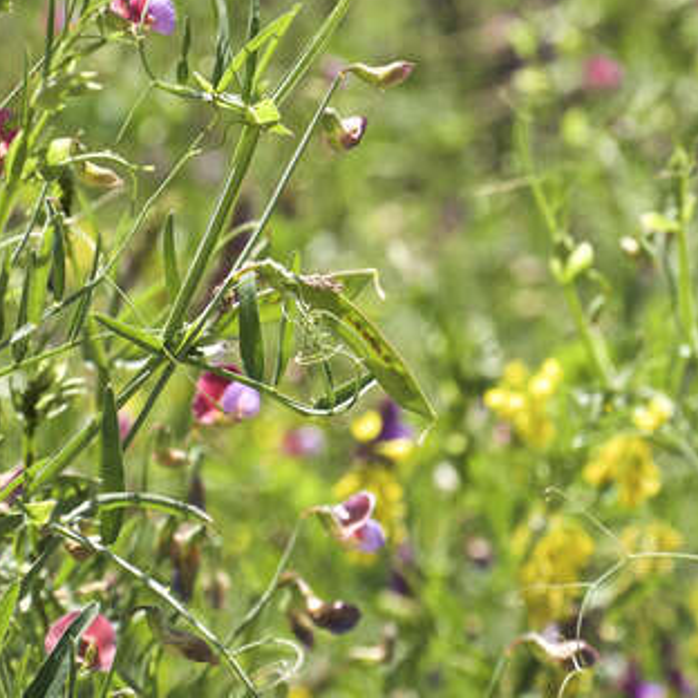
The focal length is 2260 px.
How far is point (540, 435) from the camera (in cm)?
67.8
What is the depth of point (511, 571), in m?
0.684
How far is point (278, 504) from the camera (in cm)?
75.2
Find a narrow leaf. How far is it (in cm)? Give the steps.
Pixel: (110, 464)
Edge pixels: (110, 385), (112, 542)
Size in pixels = √((112 - 110)² + (542 - 385)²) = 157 px
Physical size ≈ 3.1 cm
Depth = focal length · physical size / size in pixels = 2260 · 3.1 / 157 = 44.6 cm
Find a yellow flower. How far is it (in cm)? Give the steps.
Pixel: (555, 571)
Edge pixels: (535, 627), (573, 522)
Size in pixels = √((573 - 535)² + (627 - 522)²) = 112 px
Physical size ≈ 3.3 cm
Depth = focal length · physical size / size in pixels = 2260 · 3.3 / 112 = 66.6 cm
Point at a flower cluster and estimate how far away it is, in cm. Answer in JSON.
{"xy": [144, 1], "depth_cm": 46.5}
